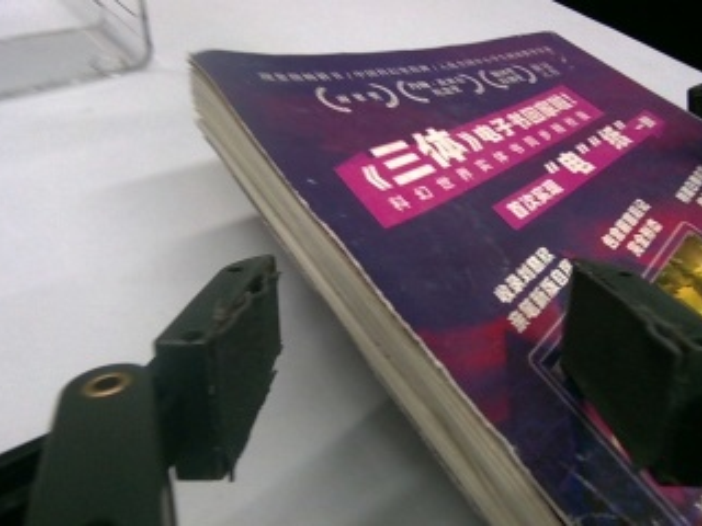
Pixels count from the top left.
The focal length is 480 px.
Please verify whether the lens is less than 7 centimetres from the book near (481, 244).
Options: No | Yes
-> No
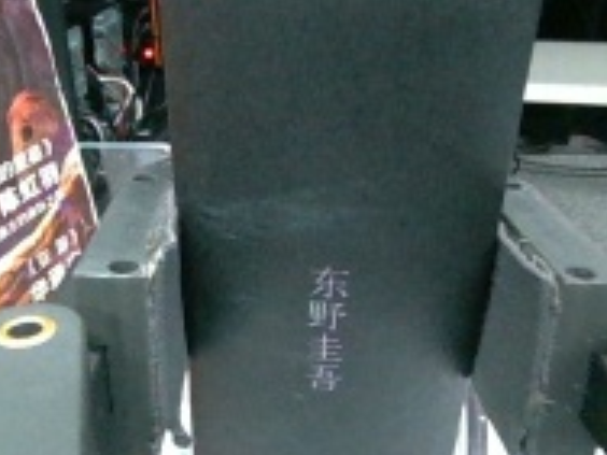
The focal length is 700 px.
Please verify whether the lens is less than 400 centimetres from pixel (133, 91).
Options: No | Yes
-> Yes
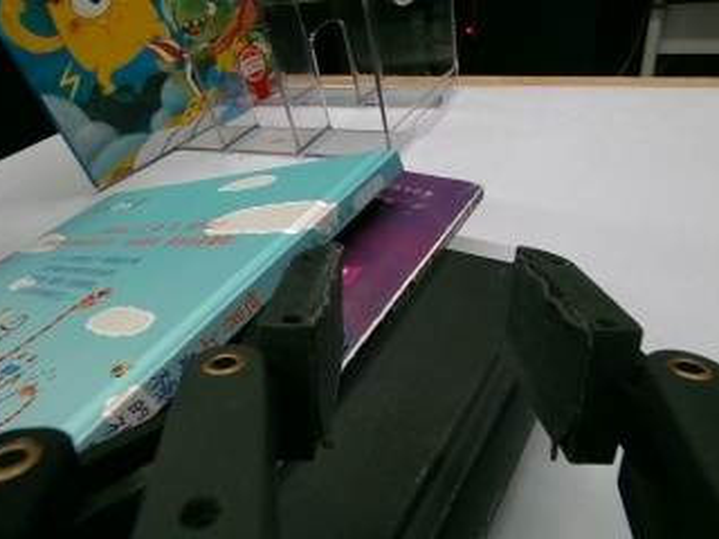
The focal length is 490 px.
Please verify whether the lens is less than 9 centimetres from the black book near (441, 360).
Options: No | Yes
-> No
